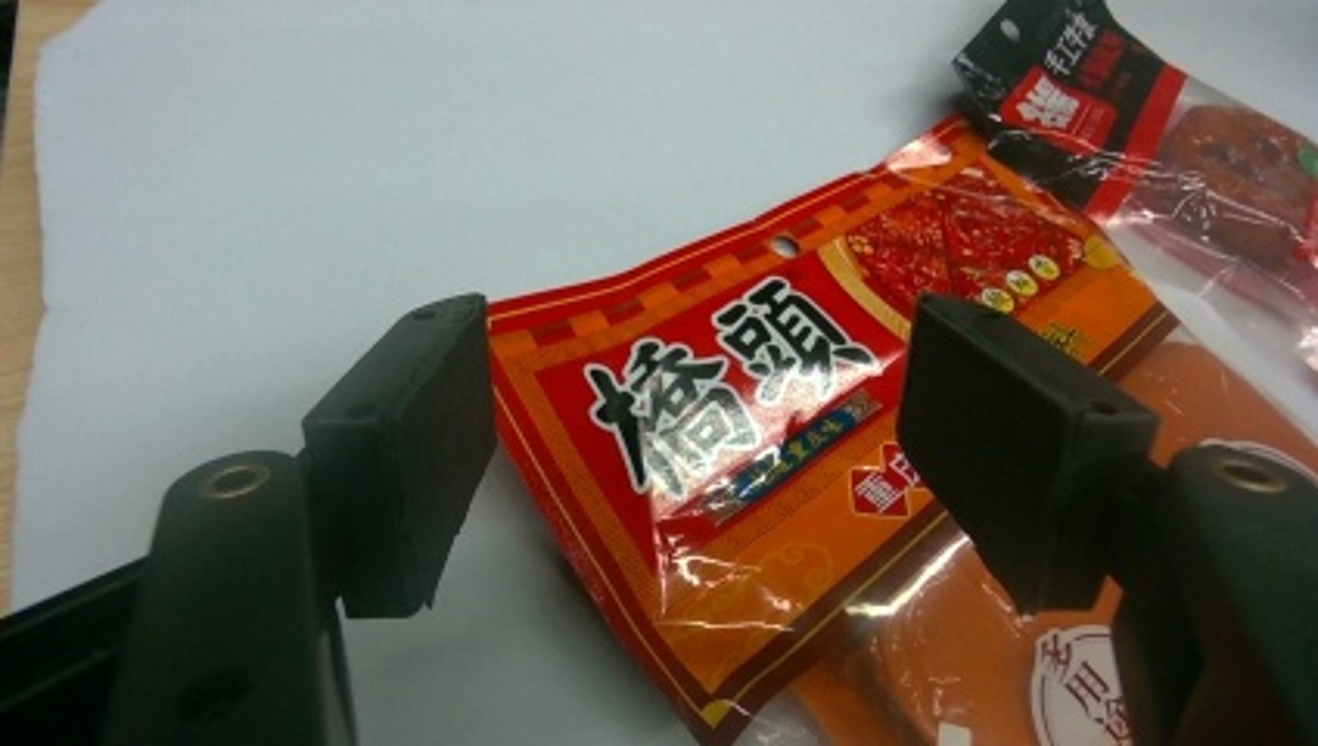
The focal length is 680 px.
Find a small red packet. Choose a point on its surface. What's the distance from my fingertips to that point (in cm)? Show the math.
Where the fingertips would meet: at (688, 344), depth ≈ 10.8 cm
Small red packet: at (697, 374), depth ≈ 14.4 cm
Forward = object depth - fingertip depth = 14.4 - 10.8 = 3.6 cm
Right of the fingertips ≈ 0.4 cm
Down from the fingertips ≈ 0.5 cm
Straight-line distance = √(forward² + right² + down²) = √(3.6² + 0.4² + 0.5²) = 3.7 cm
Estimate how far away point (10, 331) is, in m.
0.128
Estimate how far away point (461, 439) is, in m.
0.092
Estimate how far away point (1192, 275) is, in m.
0.206
